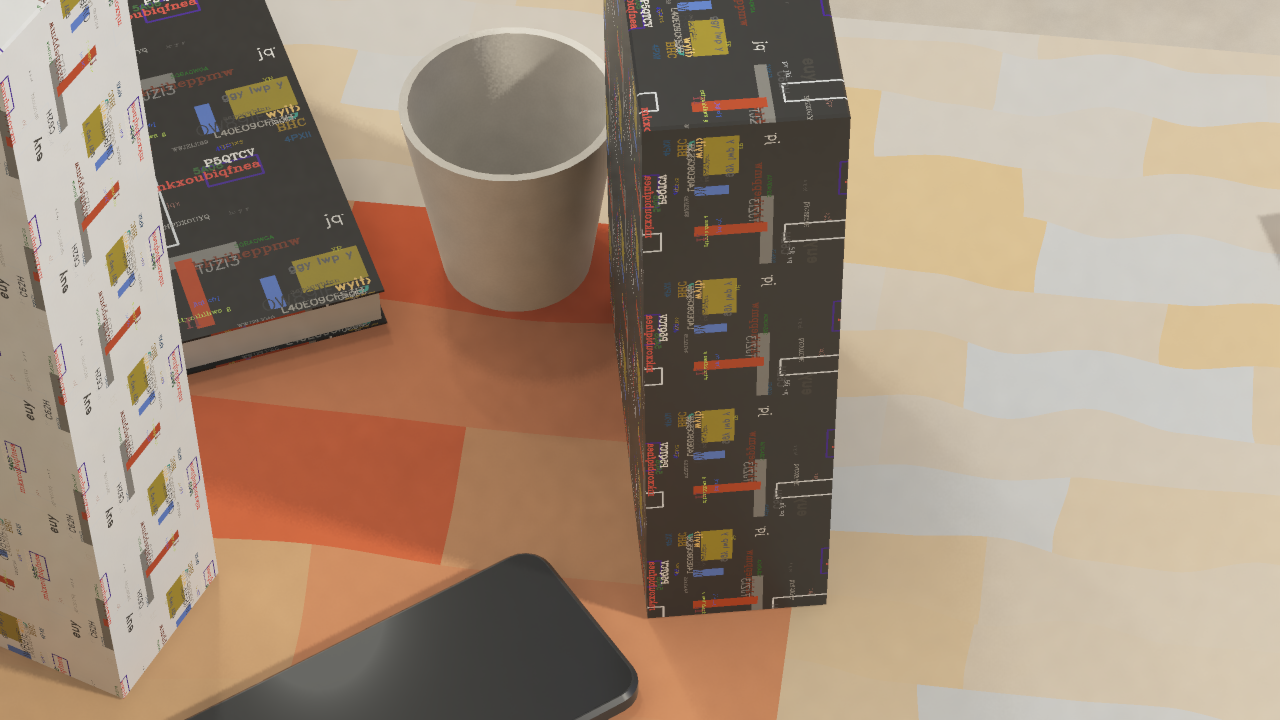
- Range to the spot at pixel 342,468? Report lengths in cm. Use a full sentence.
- From the lens, the spot at pixel 342,468 is about 117.0 cm away.
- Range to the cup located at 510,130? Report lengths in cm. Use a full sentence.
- From the lens, the cup located at 510,130 is about 122.7 cm away.
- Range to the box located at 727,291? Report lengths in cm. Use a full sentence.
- From the lens, the box located at 727,291 is about 101.3 cm away.
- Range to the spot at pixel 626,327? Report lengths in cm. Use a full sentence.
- From the lens, the spot at pixel 626,327 is about 112.2 cm away.
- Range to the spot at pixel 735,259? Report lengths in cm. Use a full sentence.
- From the lens, the spot at pixel 735,259 is about 100.3 cm away.
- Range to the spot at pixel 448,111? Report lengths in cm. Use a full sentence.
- From the lens, the spot at pixel 448,111 is about 121.0 cm away.
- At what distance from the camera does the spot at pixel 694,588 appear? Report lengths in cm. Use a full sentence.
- In camera coordinates, the spot at pixel 694,588 has a depth of 111.6 cm.
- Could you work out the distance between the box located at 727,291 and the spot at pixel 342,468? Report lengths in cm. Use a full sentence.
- distance from the box located at 727,291 to the spot at pixel 342,468 is roughly 20.8 cm
